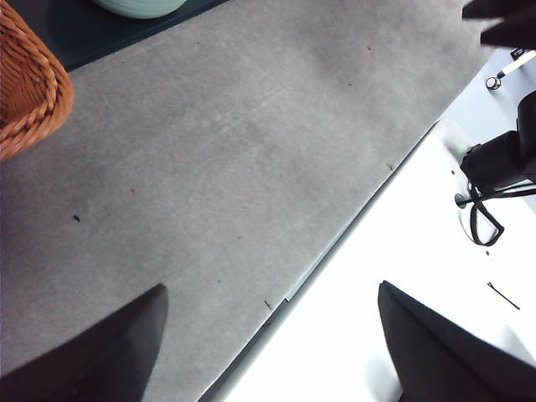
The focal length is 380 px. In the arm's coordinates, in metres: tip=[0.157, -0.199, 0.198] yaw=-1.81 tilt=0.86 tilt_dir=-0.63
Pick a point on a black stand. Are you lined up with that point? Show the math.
Black stand: at (493, 167)
Going straight down, the gripper lands at: (173, 337)
Offset right in the image ≈ 0.341 m
Offset up in the image ≈ 0.195 m
Image right, in the arm's axes = (cos(yaw), sin(yaw)) = (cos(-1.81), sin(-1.81)) = (-0.237, -0.972)
Image up, in the arm's axes = (-sin(yaw), cos(yaw)) = (0.972, -0.237)
Move = offset right × image right + offset up × image up = 0.341 × (-0.237, -0.972) + 0.195 × (0.972, -0.237) = (0.109, -0.378) m
New position = tip + move = (0.157, -0.199) + (0.109, -0.378) = (0.266, -0.577) m
Distance to move = √(0.109² + (-0.378)²) = 0.393 m
Lined up (within 0.02 m)? 0.393 ≥ 0.02, so no
